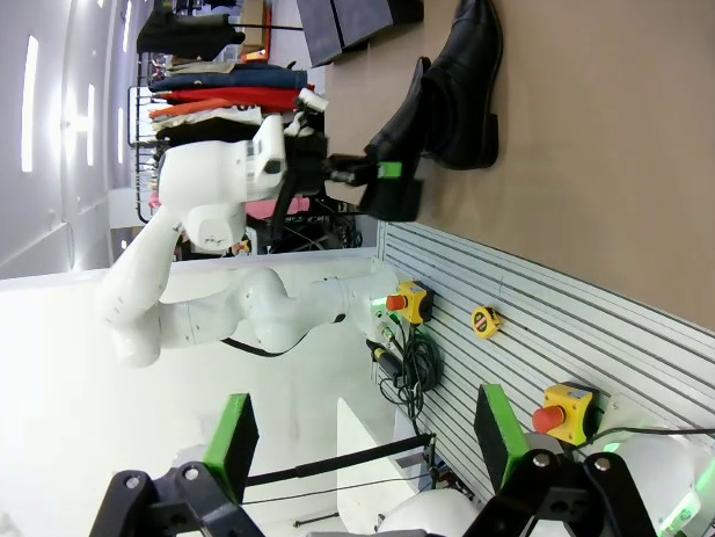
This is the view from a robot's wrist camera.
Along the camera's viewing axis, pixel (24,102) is 315.1 centimeters out.
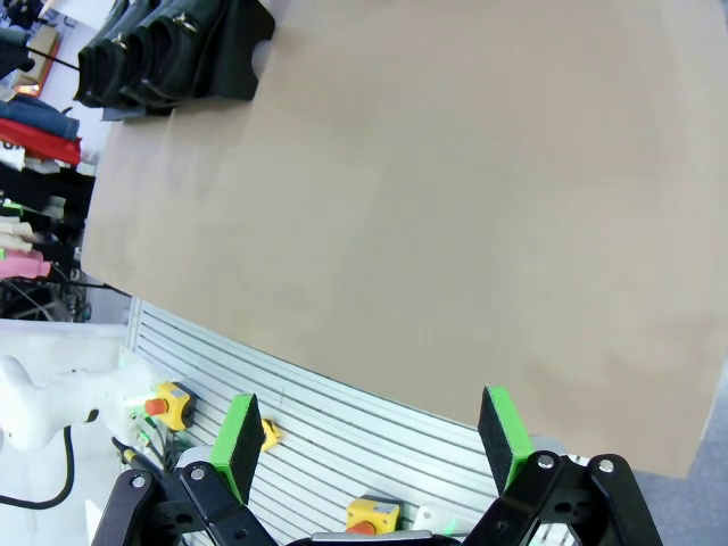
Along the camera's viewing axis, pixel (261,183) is 57.9 centimeters out.
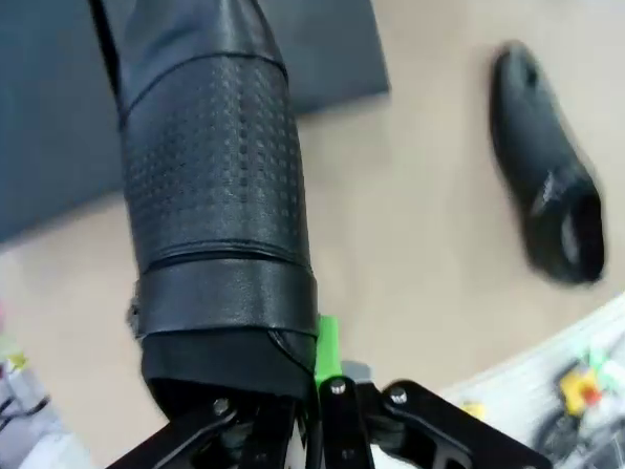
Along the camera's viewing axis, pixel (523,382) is 62.2 centimeters out.
